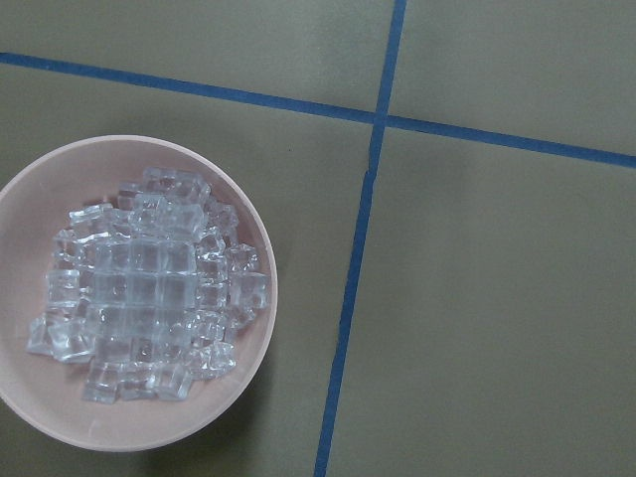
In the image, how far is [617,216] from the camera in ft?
1.279

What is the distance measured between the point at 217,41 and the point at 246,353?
0.263 m

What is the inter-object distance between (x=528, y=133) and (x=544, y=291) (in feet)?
0.443

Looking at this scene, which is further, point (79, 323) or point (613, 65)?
point (613, 65)

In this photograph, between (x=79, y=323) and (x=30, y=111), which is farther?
(x=30, y=111)

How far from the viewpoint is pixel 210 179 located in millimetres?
321

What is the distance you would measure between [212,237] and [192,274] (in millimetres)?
31

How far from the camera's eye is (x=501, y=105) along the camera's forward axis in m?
0.393

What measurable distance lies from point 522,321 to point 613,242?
10.3 cm

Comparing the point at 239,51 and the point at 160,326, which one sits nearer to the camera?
the point at 160,326

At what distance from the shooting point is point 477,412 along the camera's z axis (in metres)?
0.385

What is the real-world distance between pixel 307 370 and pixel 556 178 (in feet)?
0.876

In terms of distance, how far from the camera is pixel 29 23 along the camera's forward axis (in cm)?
39.7

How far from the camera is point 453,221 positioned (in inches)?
15.37

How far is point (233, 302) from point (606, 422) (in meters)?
0.327

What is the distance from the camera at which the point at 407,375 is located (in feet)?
1.268

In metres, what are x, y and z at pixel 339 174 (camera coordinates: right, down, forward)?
(0.017, -0.053, 0.392)

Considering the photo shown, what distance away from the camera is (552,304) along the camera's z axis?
388 mm

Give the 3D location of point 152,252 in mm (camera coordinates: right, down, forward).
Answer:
(-120, 11, 331)

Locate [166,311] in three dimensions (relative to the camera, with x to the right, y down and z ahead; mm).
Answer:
(-111, 54, 333)

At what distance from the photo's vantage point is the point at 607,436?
38.4 centimetres
